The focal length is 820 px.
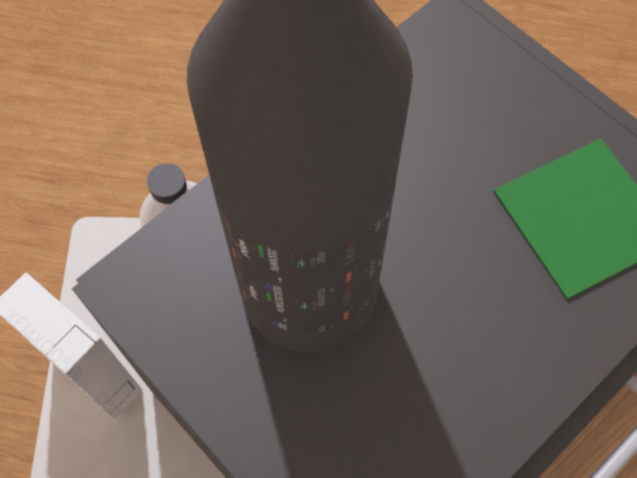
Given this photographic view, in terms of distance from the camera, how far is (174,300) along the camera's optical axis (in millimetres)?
529

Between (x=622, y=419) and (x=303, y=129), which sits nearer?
(x=303, y=129)

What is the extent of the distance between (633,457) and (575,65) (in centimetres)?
144.5

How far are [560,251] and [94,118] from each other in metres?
1.53

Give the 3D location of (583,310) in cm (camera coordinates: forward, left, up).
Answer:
(52.4, -16.9, -4.5)

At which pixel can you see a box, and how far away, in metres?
[69,345], 0.635 metres

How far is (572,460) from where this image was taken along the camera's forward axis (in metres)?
0.66

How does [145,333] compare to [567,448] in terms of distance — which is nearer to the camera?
[145,333]

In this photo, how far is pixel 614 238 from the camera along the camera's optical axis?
1.775 ft

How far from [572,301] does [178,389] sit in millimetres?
255

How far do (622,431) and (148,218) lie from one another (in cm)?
42.4

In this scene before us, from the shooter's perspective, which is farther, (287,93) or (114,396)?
(114,396)

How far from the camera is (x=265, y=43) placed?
274 mm

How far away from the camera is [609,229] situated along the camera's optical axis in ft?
1.78

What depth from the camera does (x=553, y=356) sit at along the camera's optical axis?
0.51 meters

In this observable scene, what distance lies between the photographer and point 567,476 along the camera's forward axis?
65.2 cm

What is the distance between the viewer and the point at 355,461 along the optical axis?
486mm

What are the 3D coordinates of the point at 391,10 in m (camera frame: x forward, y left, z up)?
(2.002, -0.178, 0.556)
